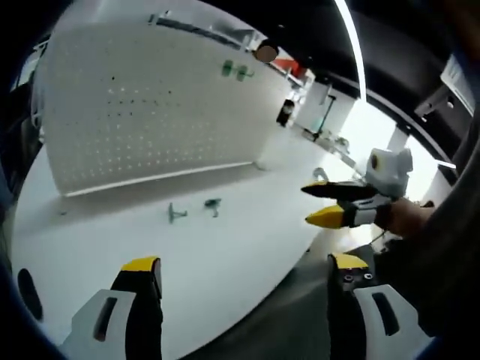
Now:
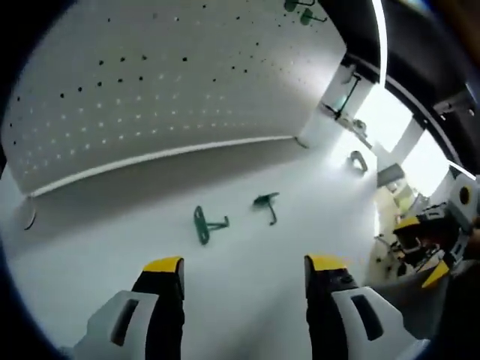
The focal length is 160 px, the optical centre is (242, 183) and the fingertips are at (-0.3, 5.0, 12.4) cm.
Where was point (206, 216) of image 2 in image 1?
[174, 208]
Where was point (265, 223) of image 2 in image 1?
[210, 216]
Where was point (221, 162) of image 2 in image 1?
[189, 182]
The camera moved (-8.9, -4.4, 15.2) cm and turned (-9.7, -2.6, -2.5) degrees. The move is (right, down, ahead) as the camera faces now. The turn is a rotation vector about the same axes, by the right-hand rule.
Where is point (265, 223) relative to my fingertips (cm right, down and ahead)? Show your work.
In image 1: (210, 216)
Lens distortion: small
Corrected for the turn = (210, 216) rotated by (9.7, 2.6, 2.5) degrees = (217, 187)
Shift in x = 217 − 265 = -48 px
Pixels from centre = 217 − 242 = -25 px
Depth = (focal length × move right − pixels from centre × move ahead) ÷ shift = (160 × (-8.9) − (-25) × 15.2) ÷ (-48) = (-1424 − (-380)) ÷ (-48) = -1044 ÷ (-48) = 21.8 cm
Right of the camera ≈ 3.2 cm
Down from the camera ≈ 5.6 cm
Offset = (right, down, depth) − fingertips = (3.2, 5.6, 21.8) − (-0.3, 5.0, 12.4) = (3.5, 0.6, 9.4) cm
Would closing now pinch that exact spot? no
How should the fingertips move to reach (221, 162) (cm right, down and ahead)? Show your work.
In image 1: (189, 182)
Lens distortion: too large to triangulate
Depth by eye ≈ 27.0 cm
Right of the camera = (x − centre x) × depth ÷ focal length = (221 − 242) × 27.0 ÷ 160 = -3.5 cm
Down from the camera = (y − centre y) × depth ÷ focal length = (162 − 183) × 27.0 ÷ 160 = -3.5 cm
Offset = (right, down, depth) − fingertips = (-3.5, -3.5, 27.0) − (-0.3, 5.0, 12.4) = (-3.2, -8.5, 14.6) cm
Would closing now pinch that exact spot? no
